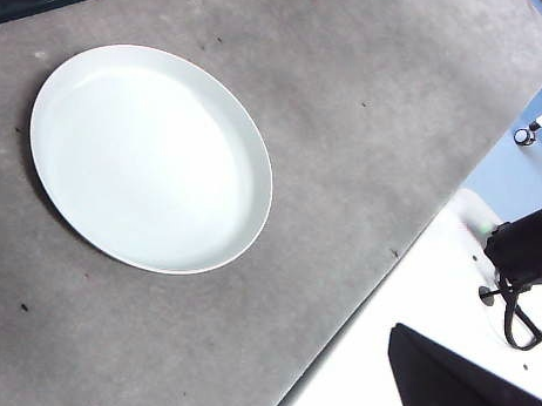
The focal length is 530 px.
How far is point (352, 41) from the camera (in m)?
0.58
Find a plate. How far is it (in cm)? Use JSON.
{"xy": [151, 157], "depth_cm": 39.9}
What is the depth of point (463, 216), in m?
0.55
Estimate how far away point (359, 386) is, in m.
0.40
